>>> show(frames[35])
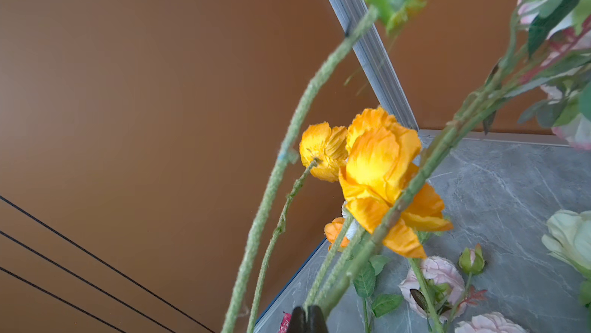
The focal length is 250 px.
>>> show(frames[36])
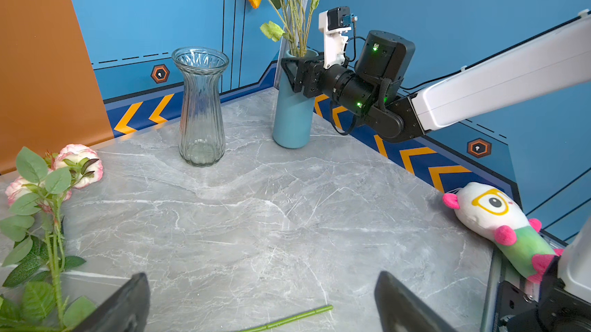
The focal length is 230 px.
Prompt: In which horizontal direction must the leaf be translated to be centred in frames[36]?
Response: Right.

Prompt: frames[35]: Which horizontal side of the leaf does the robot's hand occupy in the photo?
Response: Left.

